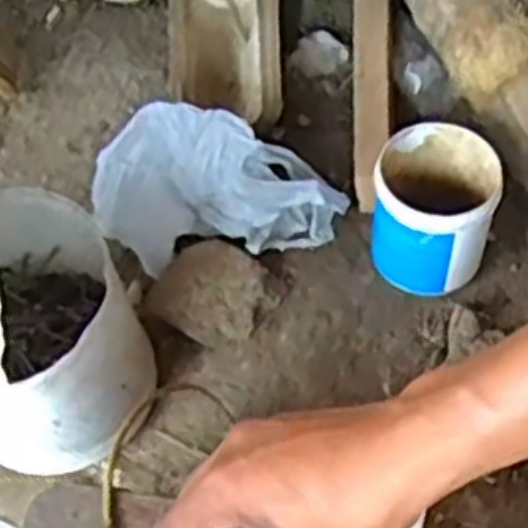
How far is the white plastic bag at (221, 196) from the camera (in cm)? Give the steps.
Edge pixels: (92, 201), (350, 201)
Real span ≈ 20.7 cm
Apparent span = 350 − 92 = 258 px
Focal length ≈ 980 px
Distance = focal length × real span ÷ apparent span = 980 × 20.7 ÷ 258 = 78.6 cm
